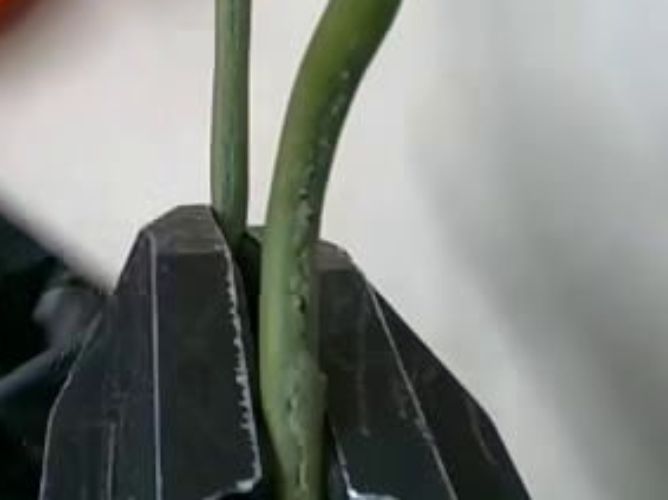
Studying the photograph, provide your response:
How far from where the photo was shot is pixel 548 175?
143 mm

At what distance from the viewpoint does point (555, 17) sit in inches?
5.54

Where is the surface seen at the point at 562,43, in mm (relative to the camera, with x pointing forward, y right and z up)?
(141, 32, 30)

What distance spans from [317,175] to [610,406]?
3.40 inches

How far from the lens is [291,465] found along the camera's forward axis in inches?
2.53

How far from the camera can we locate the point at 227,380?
6.6cm

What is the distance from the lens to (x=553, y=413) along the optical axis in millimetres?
144

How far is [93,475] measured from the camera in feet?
0.201

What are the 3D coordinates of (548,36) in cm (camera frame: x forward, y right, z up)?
(14.1, 3.1, 3.1)

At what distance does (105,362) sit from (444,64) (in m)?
0.094

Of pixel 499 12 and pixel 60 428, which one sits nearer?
pixel 60 428

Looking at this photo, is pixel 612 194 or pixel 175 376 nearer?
pixel 175 376

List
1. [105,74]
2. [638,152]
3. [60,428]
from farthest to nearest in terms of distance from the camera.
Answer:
[105,74] > [638,152] > [60,428]

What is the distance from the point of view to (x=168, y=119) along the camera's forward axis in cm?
17.1

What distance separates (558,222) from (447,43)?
0.032 meters

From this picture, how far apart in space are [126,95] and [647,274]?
3.75 inches

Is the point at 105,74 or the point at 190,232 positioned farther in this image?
the point at 105,74

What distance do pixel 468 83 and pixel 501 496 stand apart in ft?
0.302

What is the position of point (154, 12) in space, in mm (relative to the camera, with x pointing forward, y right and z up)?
(171, -33, 45)

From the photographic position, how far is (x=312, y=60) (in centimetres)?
6.5

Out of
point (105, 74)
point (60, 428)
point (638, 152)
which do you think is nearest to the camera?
point (60, 428)

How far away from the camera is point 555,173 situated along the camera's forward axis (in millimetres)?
142

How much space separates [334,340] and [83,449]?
0.066 ft
